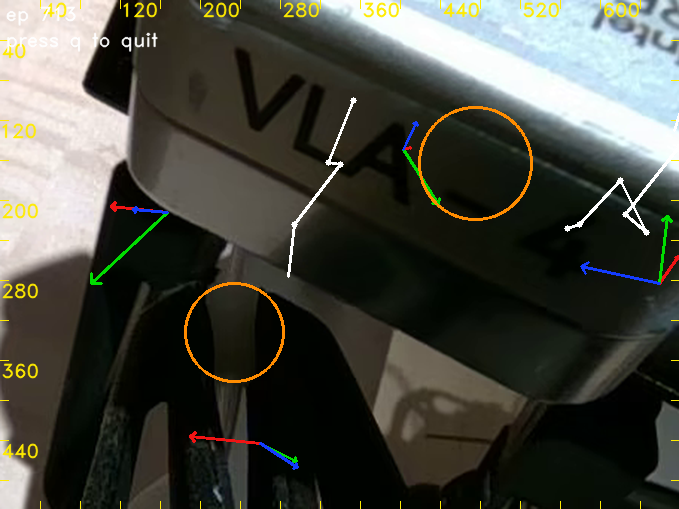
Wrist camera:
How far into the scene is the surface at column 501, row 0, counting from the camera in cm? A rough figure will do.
9 centimeters

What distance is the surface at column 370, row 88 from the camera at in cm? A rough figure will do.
8 centimeters

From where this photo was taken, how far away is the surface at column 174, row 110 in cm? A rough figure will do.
9 centimeters

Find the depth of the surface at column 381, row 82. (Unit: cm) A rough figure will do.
8 centimeters

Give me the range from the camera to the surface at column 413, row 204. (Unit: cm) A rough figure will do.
9 centimeters

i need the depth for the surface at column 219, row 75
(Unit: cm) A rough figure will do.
9 centimeters

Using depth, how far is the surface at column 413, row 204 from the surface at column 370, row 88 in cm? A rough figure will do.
1 centimeter

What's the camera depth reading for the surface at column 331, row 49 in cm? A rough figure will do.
8 centimeters

